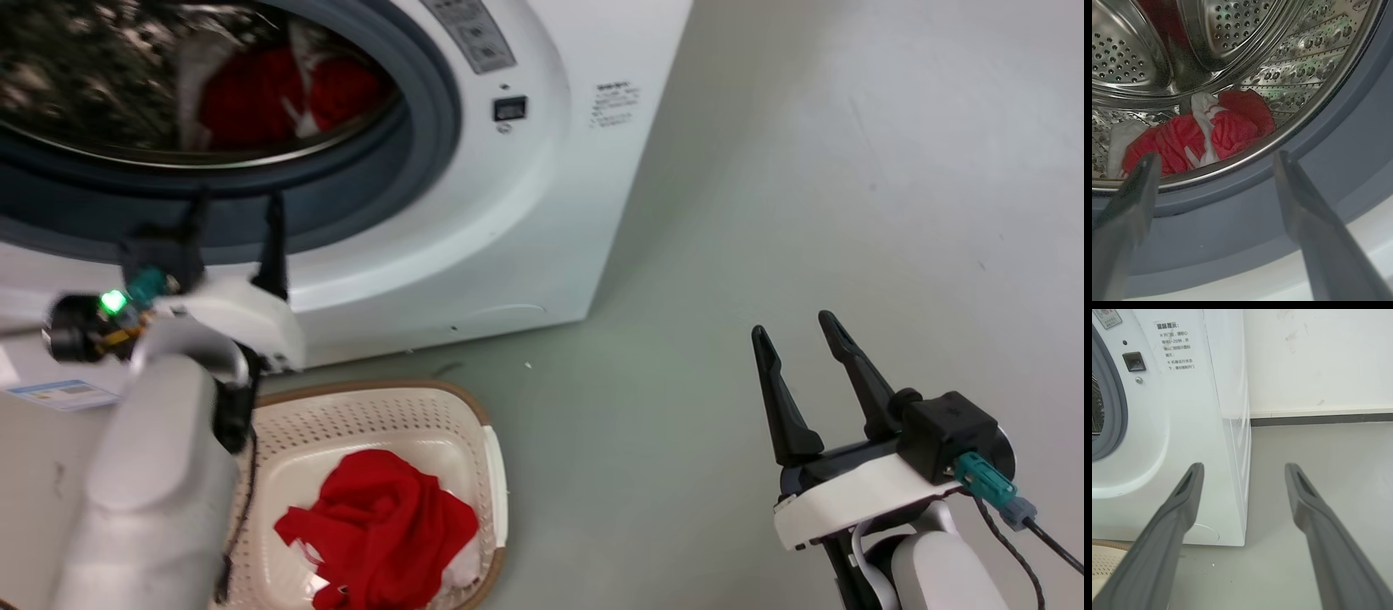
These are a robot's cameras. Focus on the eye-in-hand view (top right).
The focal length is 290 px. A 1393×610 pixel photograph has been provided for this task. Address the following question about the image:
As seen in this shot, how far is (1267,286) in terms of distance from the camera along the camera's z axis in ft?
0.839

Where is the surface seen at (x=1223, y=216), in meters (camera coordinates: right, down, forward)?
(-0.015, 0.052, 0.226)

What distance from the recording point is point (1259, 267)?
21.6 centimetres

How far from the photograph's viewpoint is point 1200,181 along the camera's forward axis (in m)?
0.265

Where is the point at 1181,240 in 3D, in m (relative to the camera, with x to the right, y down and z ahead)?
(-0.046, 0.067, 0.212)

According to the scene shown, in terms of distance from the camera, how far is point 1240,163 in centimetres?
26.9

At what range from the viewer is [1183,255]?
0.203 m

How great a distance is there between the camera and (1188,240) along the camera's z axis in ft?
0.695

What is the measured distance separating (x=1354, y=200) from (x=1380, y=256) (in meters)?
0.090

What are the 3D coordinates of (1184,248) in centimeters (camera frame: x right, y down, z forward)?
(-4.3, 7.1, 20.8)

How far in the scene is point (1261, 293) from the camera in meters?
0.261

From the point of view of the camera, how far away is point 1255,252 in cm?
20.4

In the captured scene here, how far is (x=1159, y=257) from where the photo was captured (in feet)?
0.655
